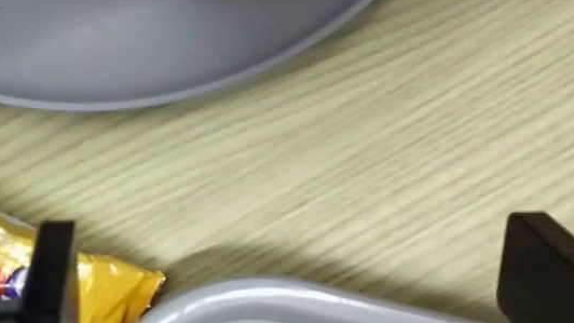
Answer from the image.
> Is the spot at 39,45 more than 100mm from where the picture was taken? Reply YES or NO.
YES
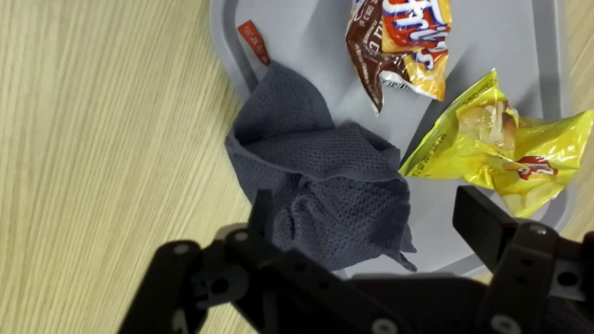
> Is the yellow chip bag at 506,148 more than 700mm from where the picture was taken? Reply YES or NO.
NO
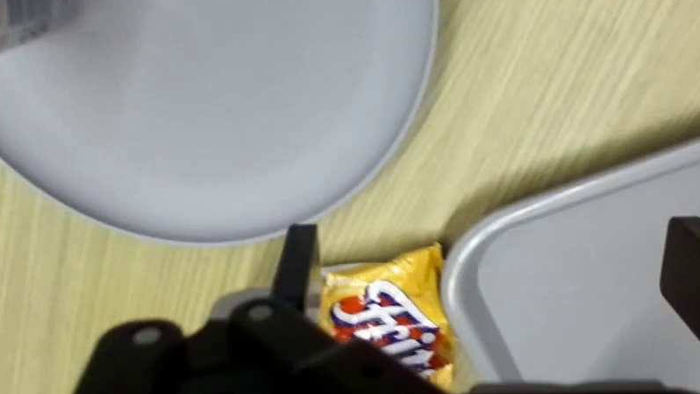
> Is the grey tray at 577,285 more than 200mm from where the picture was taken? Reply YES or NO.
YES
